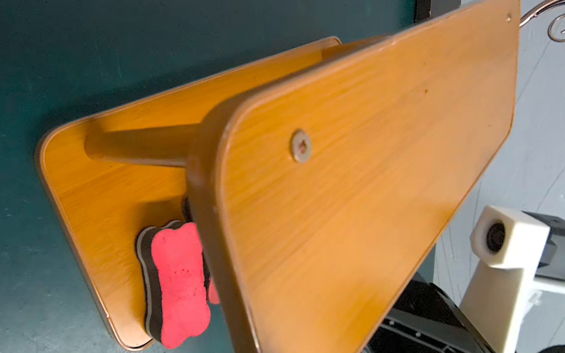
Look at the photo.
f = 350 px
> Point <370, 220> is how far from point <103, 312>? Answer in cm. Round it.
16
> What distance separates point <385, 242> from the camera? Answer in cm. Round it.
14
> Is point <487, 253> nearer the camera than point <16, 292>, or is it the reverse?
point <16, 292>
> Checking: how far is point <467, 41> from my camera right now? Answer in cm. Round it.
19
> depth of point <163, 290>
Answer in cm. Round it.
19
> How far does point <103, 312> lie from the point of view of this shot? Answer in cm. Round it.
18
